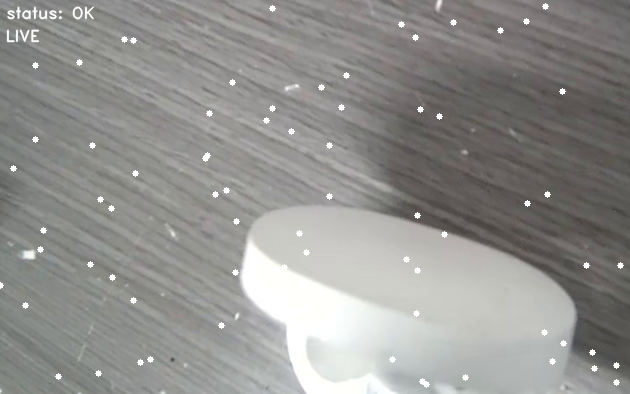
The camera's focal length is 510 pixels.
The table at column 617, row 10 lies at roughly 0.095m from the camera.
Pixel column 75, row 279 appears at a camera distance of 0.183m.
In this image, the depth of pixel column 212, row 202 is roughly 0.152m.
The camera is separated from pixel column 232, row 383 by 0.160m.
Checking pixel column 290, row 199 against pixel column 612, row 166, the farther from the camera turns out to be pixel column 290, row 199.
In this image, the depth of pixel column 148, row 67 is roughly 0.155m.
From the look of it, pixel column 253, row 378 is 0.156m from the camera.
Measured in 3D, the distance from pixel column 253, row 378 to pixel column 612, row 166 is 0.111m.
